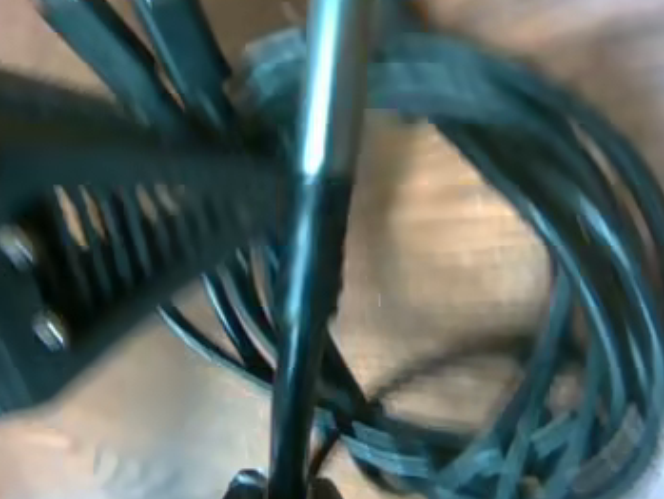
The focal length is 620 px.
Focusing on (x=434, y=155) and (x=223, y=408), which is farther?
(x=223, y=408)

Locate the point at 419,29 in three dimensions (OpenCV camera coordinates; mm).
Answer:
(23, -58, 168)

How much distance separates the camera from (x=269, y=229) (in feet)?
0.480

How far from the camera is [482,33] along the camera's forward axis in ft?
0.522

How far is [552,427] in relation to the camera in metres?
0.154

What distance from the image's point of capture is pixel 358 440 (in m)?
0.189

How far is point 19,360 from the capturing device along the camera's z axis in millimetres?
121

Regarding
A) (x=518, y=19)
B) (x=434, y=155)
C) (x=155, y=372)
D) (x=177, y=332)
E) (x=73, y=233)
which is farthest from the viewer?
(x=155, y=372)

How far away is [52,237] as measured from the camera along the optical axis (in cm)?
12.5

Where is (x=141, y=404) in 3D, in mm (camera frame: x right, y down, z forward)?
(-107, 87, 337)

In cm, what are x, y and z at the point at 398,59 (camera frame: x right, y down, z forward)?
(1.3, -3.9, 12.9)

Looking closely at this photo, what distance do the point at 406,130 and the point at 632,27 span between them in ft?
0.205

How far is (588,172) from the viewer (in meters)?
0.133

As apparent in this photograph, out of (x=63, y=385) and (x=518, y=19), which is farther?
(x=518, y=19)

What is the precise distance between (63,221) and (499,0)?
114 mm

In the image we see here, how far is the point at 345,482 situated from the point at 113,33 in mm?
186

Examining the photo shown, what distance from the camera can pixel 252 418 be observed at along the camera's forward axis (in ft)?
0.884

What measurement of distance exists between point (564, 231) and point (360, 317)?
0.296ft

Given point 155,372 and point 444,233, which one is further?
point 155,372

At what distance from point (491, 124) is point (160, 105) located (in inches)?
2.78

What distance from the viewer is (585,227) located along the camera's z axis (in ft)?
0.442

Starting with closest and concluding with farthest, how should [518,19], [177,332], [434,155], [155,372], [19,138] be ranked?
[19,138]
[518,19]
[434,155]
[177,332]
[155,372]

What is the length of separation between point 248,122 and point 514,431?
0.102 m
